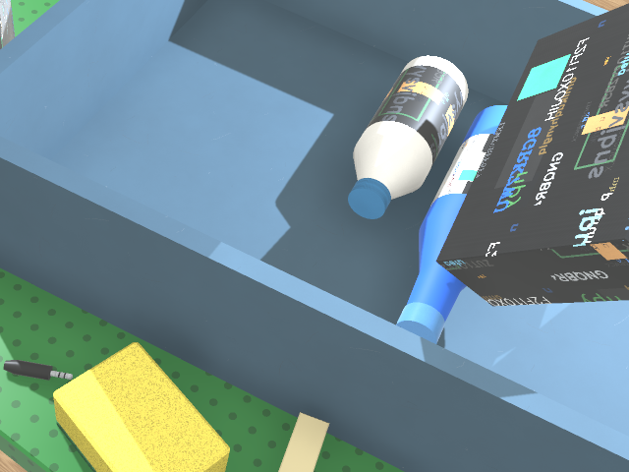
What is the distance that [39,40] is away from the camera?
574 mm

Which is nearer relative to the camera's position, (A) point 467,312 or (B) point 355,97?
(A) point 467,312

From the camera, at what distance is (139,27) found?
0.71 m

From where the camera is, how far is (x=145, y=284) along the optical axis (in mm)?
533

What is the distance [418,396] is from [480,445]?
4.8 centimetres

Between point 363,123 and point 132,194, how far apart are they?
215 millimetres

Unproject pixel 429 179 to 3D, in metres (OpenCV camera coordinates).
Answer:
(0.097, -0.047, 0.723)

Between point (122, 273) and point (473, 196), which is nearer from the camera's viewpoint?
point (122, 273)

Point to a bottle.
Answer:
[406, 134]

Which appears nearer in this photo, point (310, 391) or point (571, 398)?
point (310, 391)

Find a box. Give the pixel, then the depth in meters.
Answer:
(601, 163), 0.511 meters

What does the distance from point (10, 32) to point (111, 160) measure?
0.12 meters

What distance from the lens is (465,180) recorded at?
0.65m

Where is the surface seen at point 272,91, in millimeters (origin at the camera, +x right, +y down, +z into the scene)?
(-37, -126, 757)

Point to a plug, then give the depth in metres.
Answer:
(33, 370), 0.545 metres

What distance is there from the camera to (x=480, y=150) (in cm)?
67.1

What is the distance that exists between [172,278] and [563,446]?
24.2 centimetres

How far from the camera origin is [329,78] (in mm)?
782

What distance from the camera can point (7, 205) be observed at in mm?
537

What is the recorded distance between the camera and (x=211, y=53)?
2.541 ft
